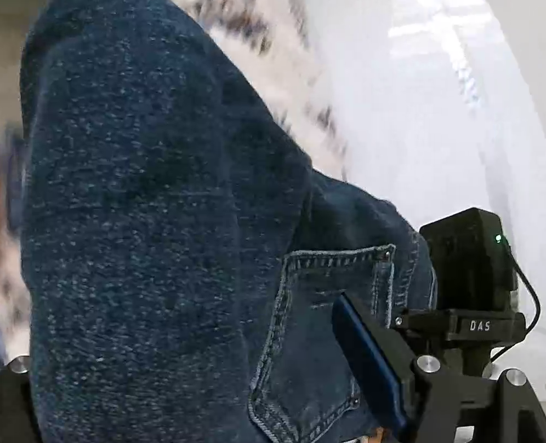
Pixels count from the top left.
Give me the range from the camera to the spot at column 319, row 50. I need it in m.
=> 0.756 m
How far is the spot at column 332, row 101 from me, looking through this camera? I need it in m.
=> 0.737 m
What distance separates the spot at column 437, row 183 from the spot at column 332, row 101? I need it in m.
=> 0.300 m
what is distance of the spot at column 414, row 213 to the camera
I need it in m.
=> 0.652 m
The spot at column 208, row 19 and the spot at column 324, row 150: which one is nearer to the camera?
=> the spot at column 208, row 19
